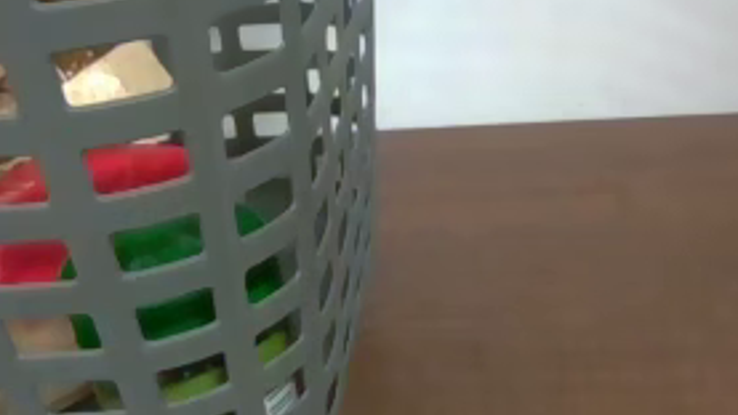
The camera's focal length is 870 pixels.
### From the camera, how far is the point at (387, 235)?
Estimated at 19.4 inches.

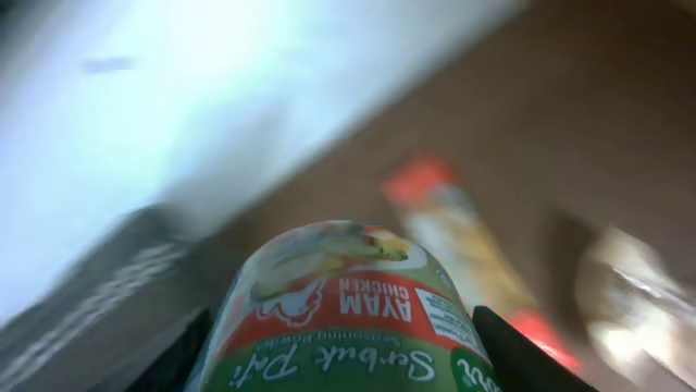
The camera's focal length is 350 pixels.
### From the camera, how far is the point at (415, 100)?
Estimated at 22.6 inches.

